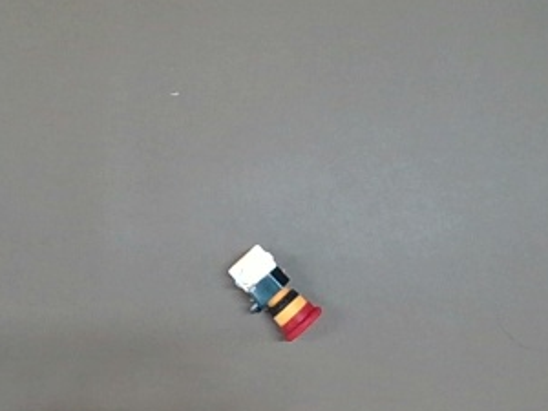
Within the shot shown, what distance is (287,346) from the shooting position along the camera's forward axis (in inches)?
22.86

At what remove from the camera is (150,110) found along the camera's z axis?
0.59m

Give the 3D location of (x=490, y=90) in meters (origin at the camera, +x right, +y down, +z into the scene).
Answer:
(0.178, -0.093, 0.608)

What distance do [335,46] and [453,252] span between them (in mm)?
196

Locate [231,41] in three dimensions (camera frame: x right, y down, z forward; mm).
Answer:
(-36, -133, 597)

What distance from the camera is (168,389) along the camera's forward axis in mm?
571

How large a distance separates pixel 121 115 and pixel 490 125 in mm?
304

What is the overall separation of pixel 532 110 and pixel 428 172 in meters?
0.10

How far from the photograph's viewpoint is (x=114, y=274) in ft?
1.89

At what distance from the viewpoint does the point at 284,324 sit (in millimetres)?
554

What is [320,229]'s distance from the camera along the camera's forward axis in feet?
1.94

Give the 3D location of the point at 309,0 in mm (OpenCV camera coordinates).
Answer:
(28, -166, 604)

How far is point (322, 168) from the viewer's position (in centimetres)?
59.4

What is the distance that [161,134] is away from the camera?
23.12 inches

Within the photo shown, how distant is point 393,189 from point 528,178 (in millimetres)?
113

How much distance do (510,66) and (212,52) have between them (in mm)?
246

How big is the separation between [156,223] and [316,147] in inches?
5.77

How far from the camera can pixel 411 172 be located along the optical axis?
23.57 inches
